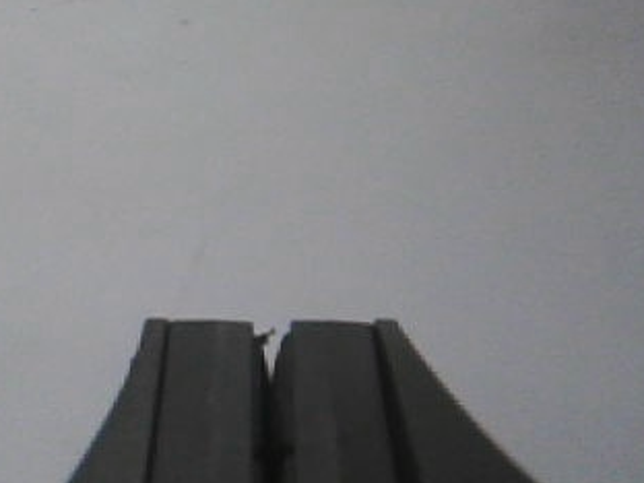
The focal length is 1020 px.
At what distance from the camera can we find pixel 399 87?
198.6 cm

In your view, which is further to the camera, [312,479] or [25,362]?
[25,362]

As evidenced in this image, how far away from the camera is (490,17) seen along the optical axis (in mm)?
2273

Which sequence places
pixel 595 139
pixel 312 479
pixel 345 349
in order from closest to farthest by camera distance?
1. pixel 312 479
2. pixel 345 349
3. pixel 595 139

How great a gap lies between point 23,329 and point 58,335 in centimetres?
5.0

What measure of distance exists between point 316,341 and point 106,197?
152.3 centimetres

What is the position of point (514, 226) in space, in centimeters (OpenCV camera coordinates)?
(30.5, -2.6, 164.5)

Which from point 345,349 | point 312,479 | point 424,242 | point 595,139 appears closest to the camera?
point 312,479

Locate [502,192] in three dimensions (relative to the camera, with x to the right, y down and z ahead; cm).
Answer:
(29.9, -8.2, 171.5)

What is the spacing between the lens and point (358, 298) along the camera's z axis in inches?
58.24

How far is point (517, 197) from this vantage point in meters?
1.71

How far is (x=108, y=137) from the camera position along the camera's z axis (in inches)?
69.42

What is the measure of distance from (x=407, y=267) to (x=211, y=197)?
1.122 feet

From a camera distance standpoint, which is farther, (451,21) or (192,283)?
(451,21)

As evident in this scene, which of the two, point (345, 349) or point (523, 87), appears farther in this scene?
point (523, 87)

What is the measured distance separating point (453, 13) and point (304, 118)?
598mm

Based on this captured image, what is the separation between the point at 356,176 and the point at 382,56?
18.02 inches

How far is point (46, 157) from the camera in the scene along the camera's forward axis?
5.572 ft

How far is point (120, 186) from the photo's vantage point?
1.65m

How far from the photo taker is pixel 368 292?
4.899 ft

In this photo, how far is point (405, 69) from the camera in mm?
2050

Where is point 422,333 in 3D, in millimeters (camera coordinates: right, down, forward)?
(131, 120, 1381)

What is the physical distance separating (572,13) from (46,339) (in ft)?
4.85
